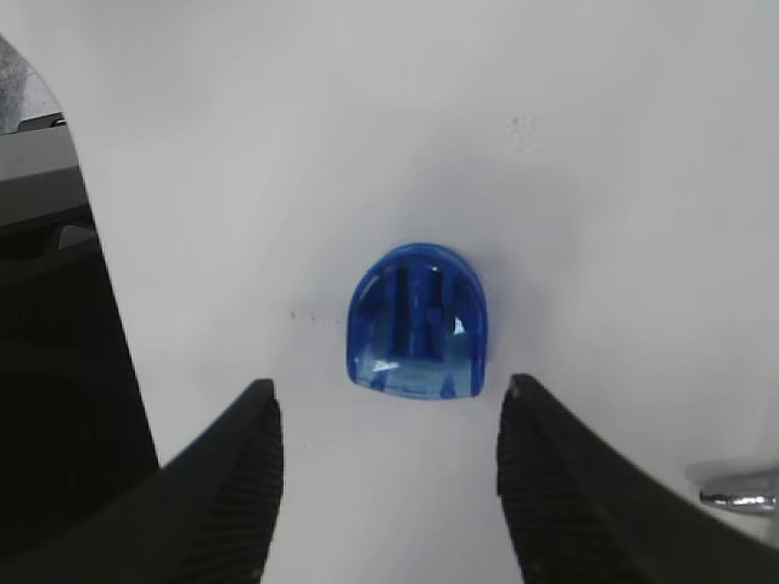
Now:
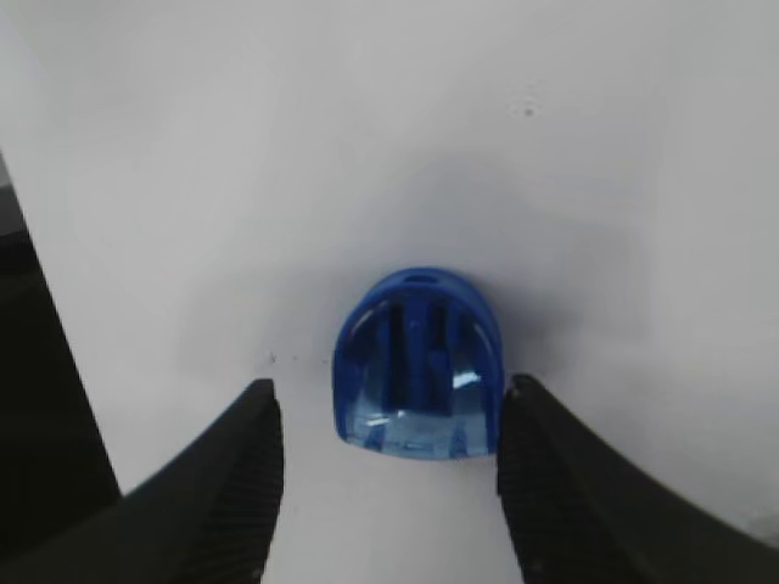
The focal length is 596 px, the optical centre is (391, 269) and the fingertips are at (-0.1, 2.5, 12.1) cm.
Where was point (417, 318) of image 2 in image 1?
[419, 279]
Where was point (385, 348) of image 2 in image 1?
[392, 302]
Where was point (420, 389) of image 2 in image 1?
[419, 340]
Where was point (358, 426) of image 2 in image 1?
[366, 371]
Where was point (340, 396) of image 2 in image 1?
[352, 347]
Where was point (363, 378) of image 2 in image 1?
[371, 332]
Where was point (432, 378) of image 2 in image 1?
[429, 331]
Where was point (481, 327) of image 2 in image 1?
[471, 288]
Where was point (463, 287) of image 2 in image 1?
[456, 258]
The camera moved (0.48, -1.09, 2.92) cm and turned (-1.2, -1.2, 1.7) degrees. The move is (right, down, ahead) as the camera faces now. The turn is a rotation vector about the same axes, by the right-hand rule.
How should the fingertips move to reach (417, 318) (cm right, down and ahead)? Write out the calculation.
Same point in image 1: (419, 279)
Lens distortion: small
Without the rotation = (419, 279) rotated by (1.2, 1.2, -1.7) degrees = (432, 266)
Shift in y = 266 - 318 = -52 px
Pixels from centre = 266 - 269 = -3 px
Depth = (focal length * move down - pixels from centre * move ahead) / shift = (596 * (-1.09) - (-3) * 2.92) / (-52) = (-649.64 - (-8.76)) / (-52) = -640.88 / (-52) = 12.3 cm
Right of the camera = (x - centre x) * depth / focal length = (417 - 391) * 12.3 / 596 = 0.5 cm
Down from the camera = (y - centre y) * depth / focal length = (318 - 269) * 12.3 / 596 = 1.0 cm
Offset = (right, down, depth) - fingertips = (0.5, 1.0, 12.3) - (-0.1, 2.5, 12.1) = (0.6, -1.5, 0.2) cm
If I closed now, would that point be between the fingertips? maybe
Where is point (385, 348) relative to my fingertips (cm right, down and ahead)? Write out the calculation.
Same point in image 1: (392, 302)
Lens distortion: small
Without the rotation = (392, 302) rotated by (1.2, 1.2, -1.7) degrees = (405, 289)
Shift in y = 289 - 348 = -59 px
Pixels from centre = 289 - 269 = 20 px
Depth = (focal length * move down - pixels from centre * move ahead) / shift = (596 * (-1.09) - 20 * 2.92) / (-59) = (-649.64 - 58.4) / (-59) = -708.04 / (-59) = 12.0 cm
Right of the camera = (x - centre x) * depth / focal length = (385 - 391) * 12.0 / 596 = -0.1 cm
Down from the camera = (y - centre y) * depth / focal length = (348 - 269) * 12.0 / 596 = 1.6 cm
Offset = (right, down, depth) - fingertips = (-0.1, 1.6, 12.0) - (-0.1, 2.5, 12.1) = (0.0, -0.9, -0.1) cm
If I closed now, would that point be between the fingertips? yes
